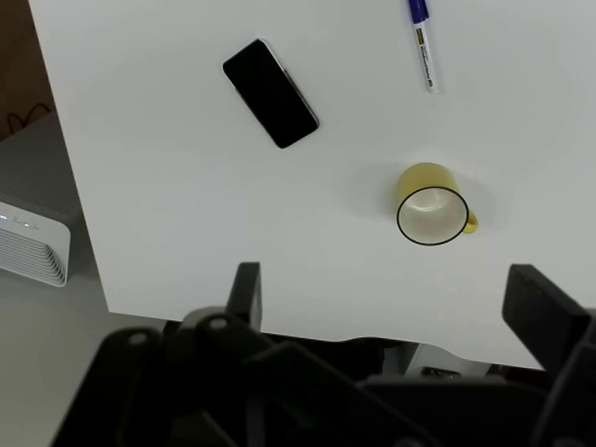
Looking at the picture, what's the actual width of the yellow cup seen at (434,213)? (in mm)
102mm.
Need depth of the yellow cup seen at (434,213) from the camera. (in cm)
68.9cm.
